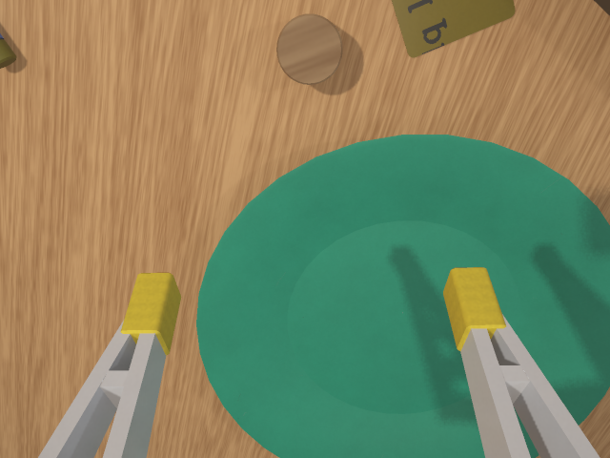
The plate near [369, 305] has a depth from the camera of 11.7 inches.
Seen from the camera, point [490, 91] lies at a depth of 9.6 inches.
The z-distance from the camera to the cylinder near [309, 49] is 8.6 inches.
